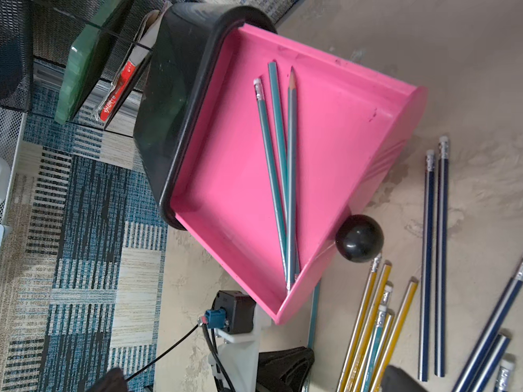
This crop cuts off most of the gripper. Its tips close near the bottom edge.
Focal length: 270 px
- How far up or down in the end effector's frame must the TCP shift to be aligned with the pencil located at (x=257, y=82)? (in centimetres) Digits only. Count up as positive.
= 9.5
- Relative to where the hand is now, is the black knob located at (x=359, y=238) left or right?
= right
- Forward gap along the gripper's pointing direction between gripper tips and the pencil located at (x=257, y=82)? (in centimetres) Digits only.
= 21.1
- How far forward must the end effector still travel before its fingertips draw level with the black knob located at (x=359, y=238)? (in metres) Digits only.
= 0.093
